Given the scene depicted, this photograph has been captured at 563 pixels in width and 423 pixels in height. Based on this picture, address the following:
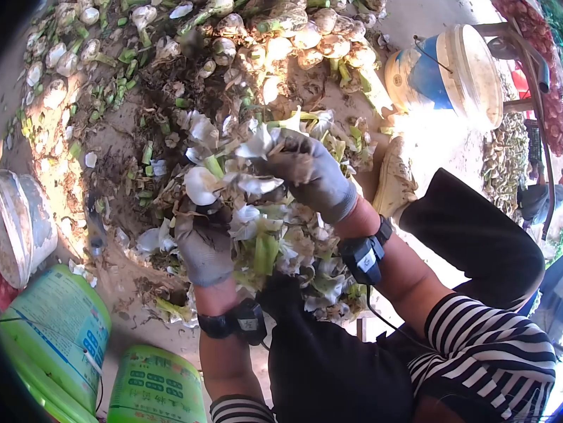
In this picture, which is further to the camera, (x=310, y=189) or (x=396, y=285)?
(x=396, y=285)

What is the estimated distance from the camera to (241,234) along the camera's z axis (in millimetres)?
341

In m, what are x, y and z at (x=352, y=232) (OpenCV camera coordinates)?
(0.089, 0.027, 0.261)

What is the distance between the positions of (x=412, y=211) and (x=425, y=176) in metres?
0.251

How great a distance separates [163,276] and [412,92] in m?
0.706

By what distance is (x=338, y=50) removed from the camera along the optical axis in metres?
0.308

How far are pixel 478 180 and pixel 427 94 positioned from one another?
736mm

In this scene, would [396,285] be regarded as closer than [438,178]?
Yes

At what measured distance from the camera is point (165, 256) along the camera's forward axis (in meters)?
0.376

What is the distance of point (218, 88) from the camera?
34.1 centimetres

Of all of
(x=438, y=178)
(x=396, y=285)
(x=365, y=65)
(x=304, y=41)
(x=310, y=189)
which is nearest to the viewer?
(x=310, y=189)

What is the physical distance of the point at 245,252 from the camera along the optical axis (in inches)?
13.79

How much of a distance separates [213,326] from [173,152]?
313mm

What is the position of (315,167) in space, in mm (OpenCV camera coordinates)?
(34, -44, 211)

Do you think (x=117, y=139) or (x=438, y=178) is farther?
(x=438, y=178)

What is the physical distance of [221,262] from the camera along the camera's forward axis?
27.6 cm

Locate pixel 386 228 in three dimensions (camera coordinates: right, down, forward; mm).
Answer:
(136, 23, 258)

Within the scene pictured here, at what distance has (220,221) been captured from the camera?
30.1 centimetres

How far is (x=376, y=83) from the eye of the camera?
0.420 m

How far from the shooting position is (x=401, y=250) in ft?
0.843

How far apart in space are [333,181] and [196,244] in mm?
185

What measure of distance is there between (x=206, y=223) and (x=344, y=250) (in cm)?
18.7

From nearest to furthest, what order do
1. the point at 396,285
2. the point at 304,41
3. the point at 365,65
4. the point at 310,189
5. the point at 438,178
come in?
the point at 310,189 < the point at 396,285 < the point at 304,41 < the point at 365,65 < the point at 438,178
